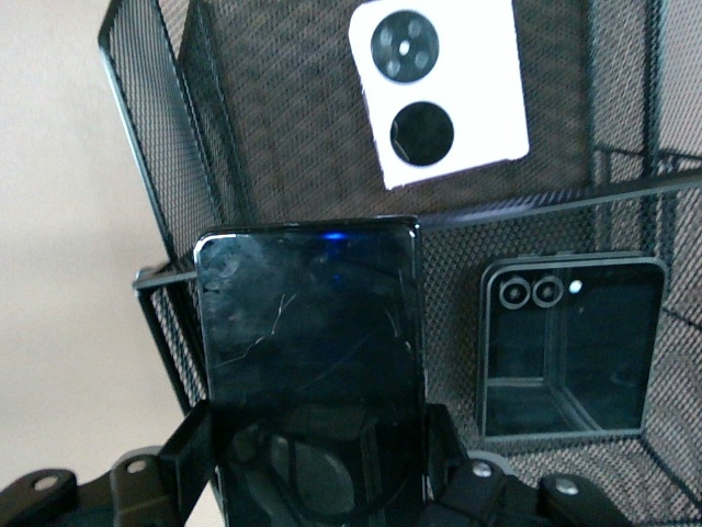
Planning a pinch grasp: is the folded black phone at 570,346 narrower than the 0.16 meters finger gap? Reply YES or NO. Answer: YES
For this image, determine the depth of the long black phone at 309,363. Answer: 0.134 meters or so.
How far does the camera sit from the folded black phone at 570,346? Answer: 0.180 meters, roughly.
